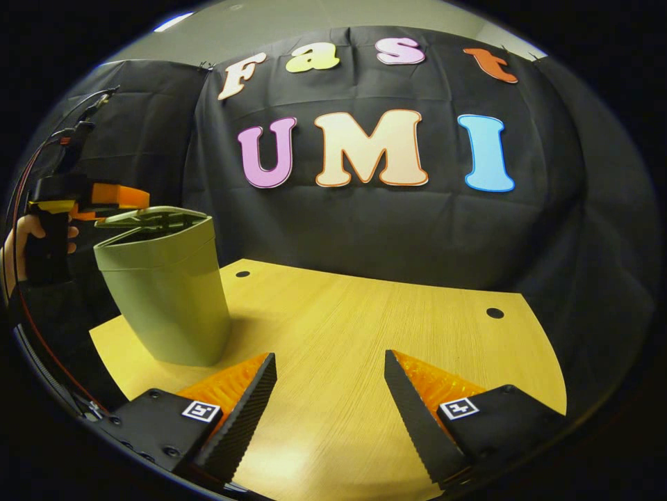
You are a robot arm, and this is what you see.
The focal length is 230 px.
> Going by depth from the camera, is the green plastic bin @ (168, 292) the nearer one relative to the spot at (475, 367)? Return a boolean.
true
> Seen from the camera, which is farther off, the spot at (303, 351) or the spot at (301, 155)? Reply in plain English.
In terms of distance to the camera, between the spot at (303, 351) and the spot at (301, 155) the larger belongs to the spot at (301, 155).
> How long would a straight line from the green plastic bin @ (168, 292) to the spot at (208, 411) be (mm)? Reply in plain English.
The 3D distance between the green plastic bin @ (168, 292) and the spot at (208, 411) comes to 259 mm.
